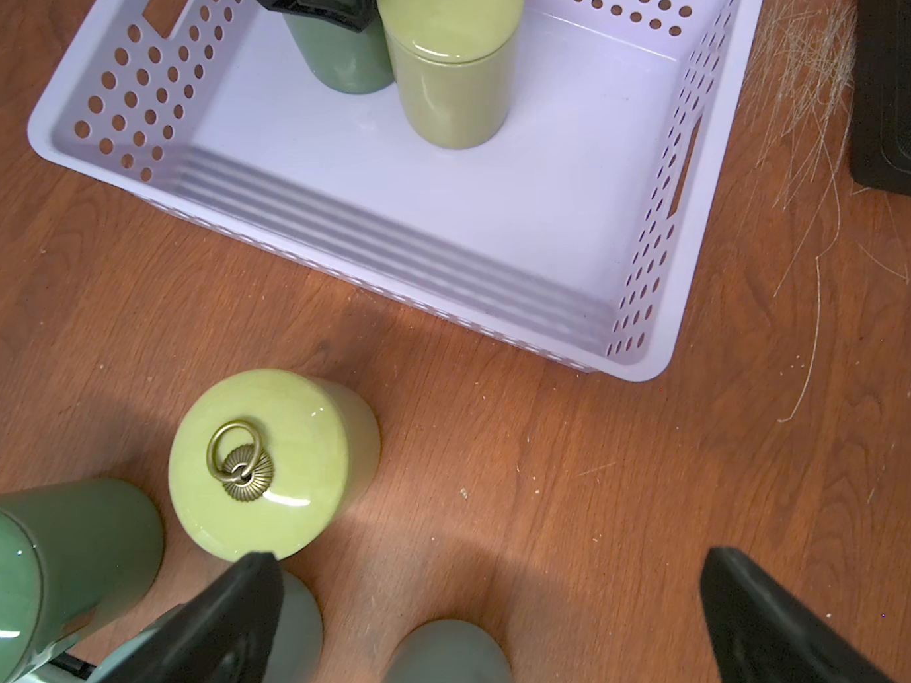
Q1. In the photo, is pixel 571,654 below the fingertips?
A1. yes

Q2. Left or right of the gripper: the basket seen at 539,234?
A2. right

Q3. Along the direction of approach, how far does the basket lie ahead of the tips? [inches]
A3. 9.4 inches

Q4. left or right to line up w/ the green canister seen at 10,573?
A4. left

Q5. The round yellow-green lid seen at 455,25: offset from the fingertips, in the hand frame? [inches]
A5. 0.9 inches left; 4.5 inches up; 8.3 inches forward

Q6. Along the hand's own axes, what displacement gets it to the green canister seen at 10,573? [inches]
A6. 7.8 inches left; 3.1 inches down; 2.2 inches forward

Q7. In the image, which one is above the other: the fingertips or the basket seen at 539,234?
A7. the basket seen at 539,234

